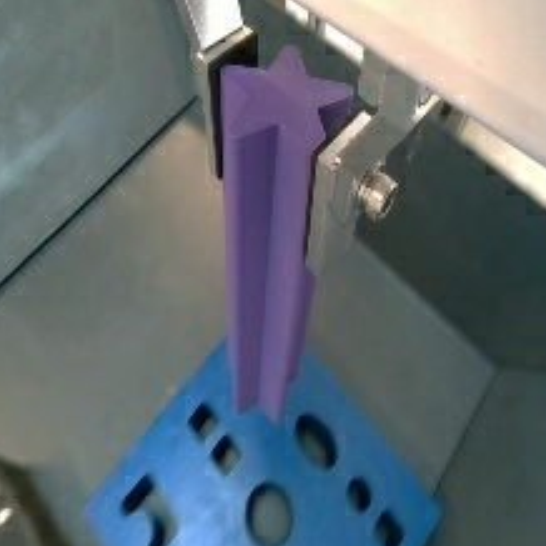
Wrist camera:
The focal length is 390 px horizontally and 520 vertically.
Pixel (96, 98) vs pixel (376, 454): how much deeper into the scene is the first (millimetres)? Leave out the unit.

152

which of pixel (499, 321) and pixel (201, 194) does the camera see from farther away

pixel (201, 194)

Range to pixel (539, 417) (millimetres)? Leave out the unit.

380

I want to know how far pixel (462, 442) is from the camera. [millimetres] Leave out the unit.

415

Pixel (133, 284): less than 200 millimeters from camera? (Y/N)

N

